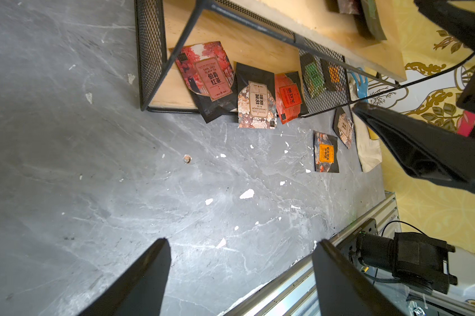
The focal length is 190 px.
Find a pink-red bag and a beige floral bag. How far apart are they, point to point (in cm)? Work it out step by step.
Pink-red bag: at (206, 74), depth ≈ 23.8 cm
Beige floral bag: at (256, 103), depth ≈ 28.4 cm
Difference in the image plane ≈ 7.4 cm
Depth difference = 28.4 − 23.8 = 4.6 cm
Total distance = √(difference in the image plane² + depth difference²) = √(7.4² + 4.6²) = 8.7 cm
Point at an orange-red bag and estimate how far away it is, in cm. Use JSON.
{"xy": [288, 97], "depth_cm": 33.0}
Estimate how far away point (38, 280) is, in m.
0.15
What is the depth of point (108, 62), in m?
0.19
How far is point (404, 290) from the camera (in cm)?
59.4
